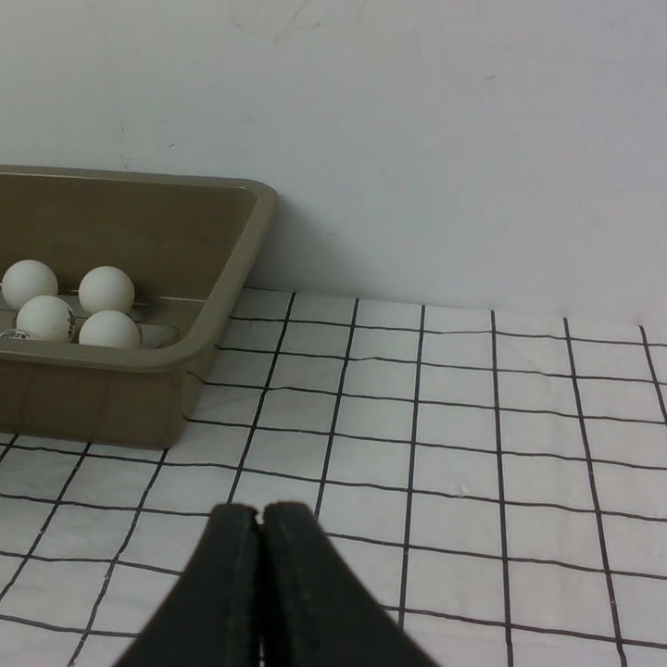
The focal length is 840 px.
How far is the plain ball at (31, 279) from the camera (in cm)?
59.6
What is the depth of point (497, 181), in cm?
55.5
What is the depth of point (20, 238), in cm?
64.4
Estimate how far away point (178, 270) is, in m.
0.629
